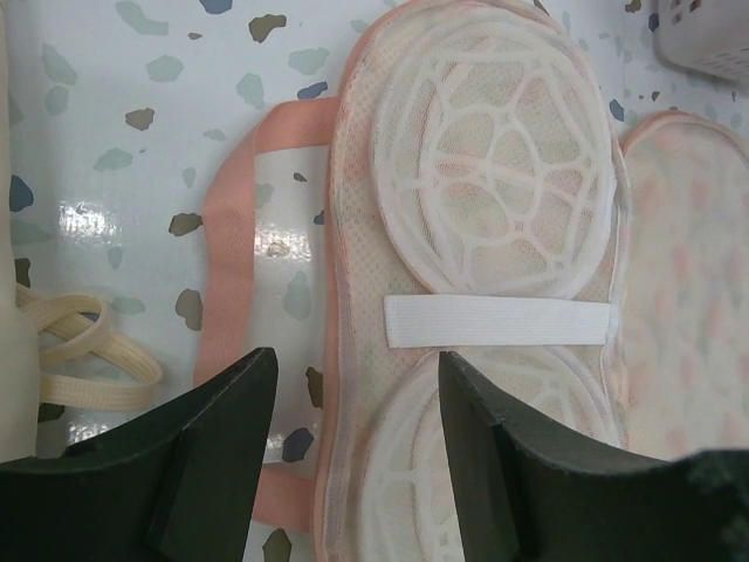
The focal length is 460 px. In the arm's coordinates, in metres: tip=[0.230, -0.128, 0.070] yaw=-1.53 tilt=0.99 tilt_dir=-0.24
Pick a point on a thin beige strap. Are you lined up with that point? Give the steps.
Thin beige strap: at (91, 395)
Where the gripper would land if it went straight down: (308, 351)
Offset right in the image ≈ -0.080 m
Offset up in the image ≈ -0.012 m
Image right, in the arm's axes = (cos(yaw), sin(yaw)) = (cos(-1.53), sin(-1.53)) = (0.041, -0.999)
Image up, in the arm's axes = (-sin(yaw), cos(yaw)) = (0.999, 0.041)
Move = offset right * image right + offset up * image up = -0.080 * (0.041, -0.999) + (-0.012) * (0.999, 0.041) = (-0.015, 0.079) m
Goal = tip + move = (0.230, -0.128) + (-0.015, 0.079) = (0.215, -0.049) m
Distance to move = sqrt((-0.015)^2 + 0.079^2) = 0.080 m
Lined up (within 0.02 m)? 0.080 >= 0.02, so no
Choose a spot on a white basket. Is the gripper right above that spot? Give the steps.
White basket: at (703, 34)
Where the gripper would land if it went straight down: (308, 351)
Offset right in the image ≈ 0.236 m
Offset up in the image ≈ 0.192 m
Image right, in the arm's axes = (cos(yaw), sin(yaw)) = (cos(-1.53), sin(-1.53)) = (0.041, -0.999)
Image up, in the arm's axes = (-sin(yaw), cos(yaw)) = (0.999, 0.041)
Move = offset right * image right + offset up * image up = 0.236 * (0.041, -0.999) + 0.192 * (0.999, 0.041) = (0.201, -0.228) m
Goal = tip + move = (0.230, -0.128) + (0.201, -0.228) = (0.431, -0.356) m
Distance to move = sqrt(0.201^2 + (-0.228)^2) = 0.304 m
Lined up (within 0.02 m)? 0.304 >= 0.02, so no
